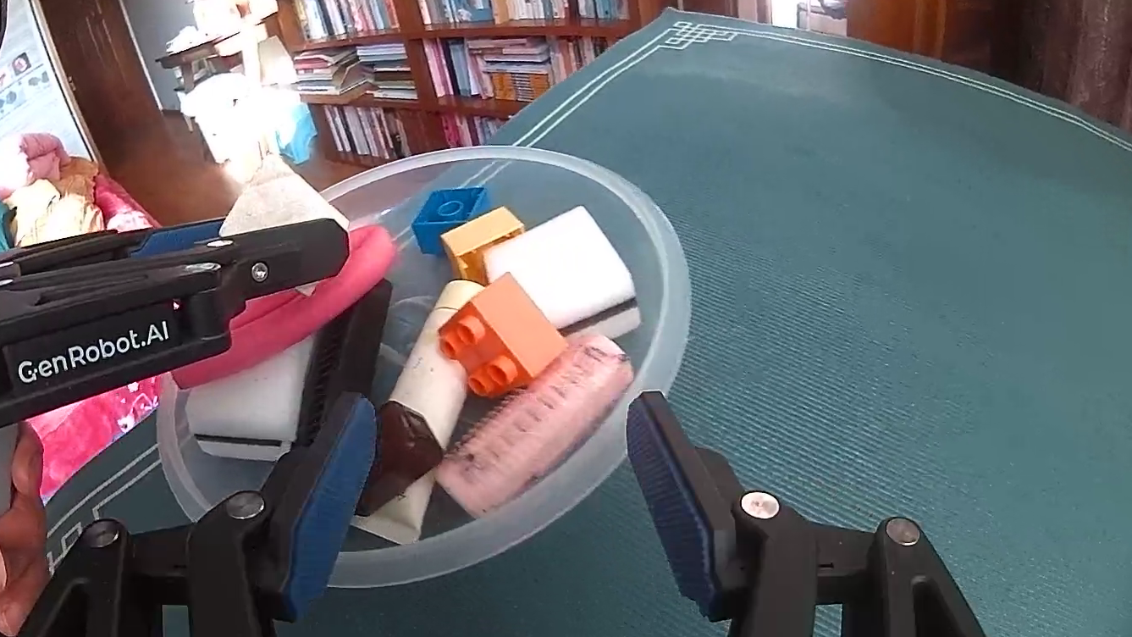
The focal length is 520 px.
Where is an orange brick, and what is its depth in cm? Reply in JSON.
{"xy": [506, 334], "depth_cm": 15.2}
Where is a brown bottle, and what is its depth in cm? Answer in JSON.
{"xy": [405, 450], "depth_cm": 13.7}
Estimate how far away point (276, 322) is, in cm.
15.9
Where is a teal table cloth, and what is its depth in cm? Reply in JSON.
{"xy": [887, 253], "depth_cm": 17.6}
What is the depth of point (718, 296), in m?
0.182
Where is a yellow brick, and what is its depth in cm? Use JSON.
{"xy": [481, 237], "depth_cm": 19.6}
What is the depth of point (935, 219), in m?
0.183
